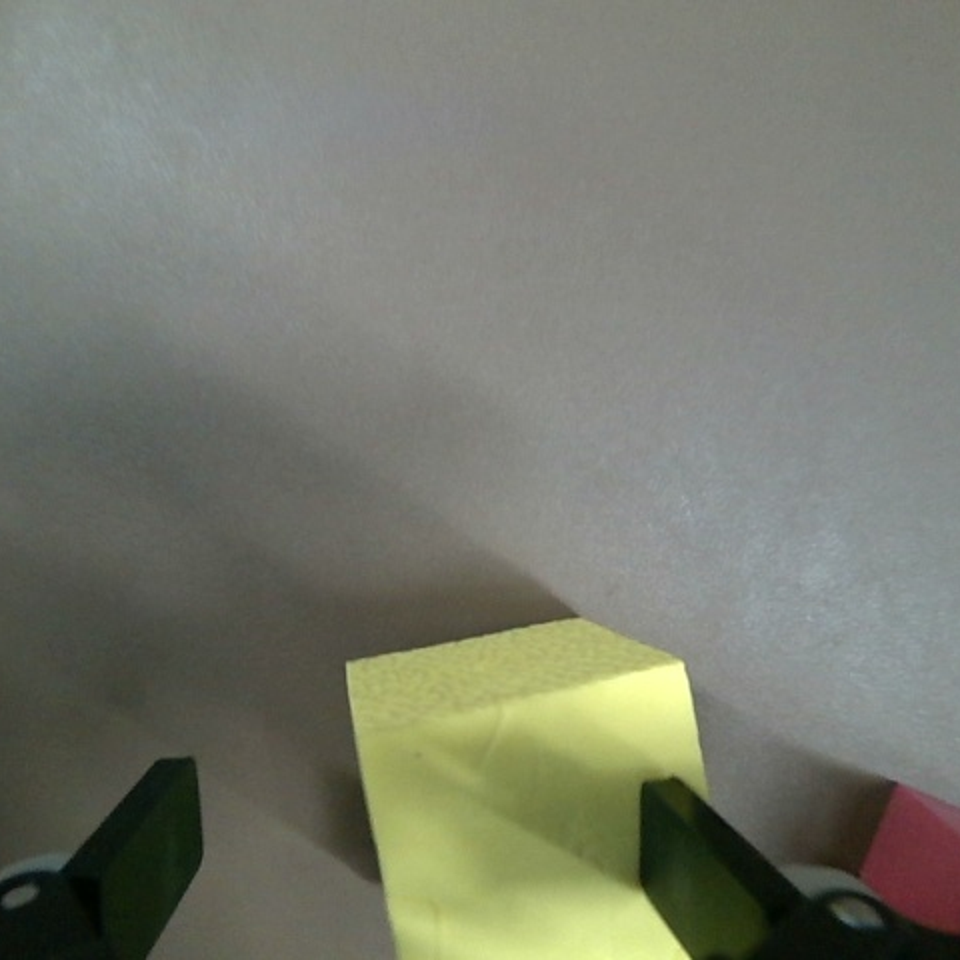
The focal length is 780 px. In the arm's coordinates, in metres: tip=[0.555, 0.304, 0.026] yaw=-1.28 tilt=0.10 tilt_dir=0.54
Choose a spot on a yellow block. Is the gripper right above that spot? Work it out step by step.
Yellow block: at (511, 745)
Spot straight below the gripper: (427, 764)
Gap right in the image: about 0.018 m
Gap up in the image: about 0.014 m
Image right, in the arm's axes = (cos(yaw), sin(yaw)) = (cos(-1.28), sin(-1.28)) = (0.287, -0.958)
Image up, in the arm's axes = (-sin(yaw), cos(yaw)) = (0.958, 0.287)
Move = gap right * image right + gap up * image up = 0.018 * (0.287, -0.958) + 0.014 * (0.958, 0.287) = (0.019, -0.013) m
Target = tip + move = (0.555, 0.304) + (0.019, -0.013) = (0.574, 0.291) m
Length of the move = sqrt(0.019^2 + (-0.013)^2) = 0.023 m
Lined up (within 0.02 m)? 0.023 >= 0.02, so no
